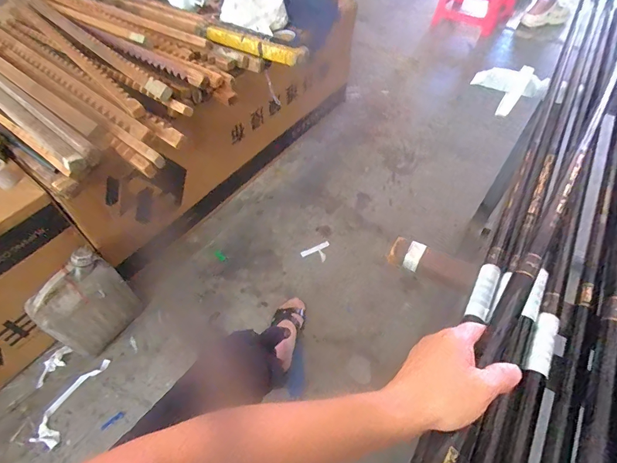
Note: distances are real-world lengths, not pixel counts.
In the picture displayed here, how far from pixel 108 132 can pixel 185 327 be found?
0.56 metres

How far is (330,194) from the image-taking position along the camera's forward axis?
51.58 inches

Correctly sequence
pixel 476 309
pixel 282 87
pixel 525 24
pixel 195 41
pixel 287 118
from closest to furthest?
1. pixel 476 309
2. pixel 195 41
3. pixel 282 87
4. pixel 287 118
5. pixel 525 24

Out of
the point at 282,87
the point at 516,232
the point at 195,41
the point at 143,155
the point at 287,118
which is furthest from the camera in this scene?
the point at 287,118

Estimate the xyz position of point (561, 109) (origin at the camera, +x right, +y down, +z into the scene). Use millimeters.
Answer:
(458, -224, 716)

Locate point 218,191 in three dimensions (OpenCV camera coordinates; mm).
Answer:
(-315, -137, 1215)

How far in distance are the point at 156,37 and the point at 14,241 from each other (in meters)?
0.65

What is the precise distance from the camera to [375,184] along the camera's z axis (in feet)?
4.50

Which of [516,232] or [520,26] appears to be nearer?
[516,232]

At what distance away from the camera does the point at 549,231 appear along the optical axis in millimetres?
461

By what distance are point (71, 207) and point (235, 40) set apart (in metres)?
0.64

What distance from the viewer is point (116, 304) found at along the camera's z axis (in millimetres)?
863

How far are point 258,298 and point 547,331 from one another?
29.45 inches

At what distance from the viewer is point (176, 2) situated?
1.17 meters

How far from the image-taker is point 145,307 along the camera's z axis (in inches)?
40.06

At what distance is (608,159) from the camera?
60.9 cm

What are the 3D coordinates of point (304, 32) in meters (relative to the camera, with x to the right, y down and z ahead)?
(-0.018, -0.650, 1.177)

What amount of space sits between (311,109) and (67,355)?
1.16m

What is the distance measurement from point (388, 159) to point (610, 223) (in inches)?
36.96

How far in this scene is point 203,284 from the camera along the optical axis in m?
1.07

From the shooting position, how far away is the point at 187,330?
38.63 inches

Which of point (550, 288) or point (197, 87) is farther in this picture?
point (197, 87)

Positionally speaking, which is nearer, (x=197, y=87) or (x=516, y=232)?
(x=516, y=232)
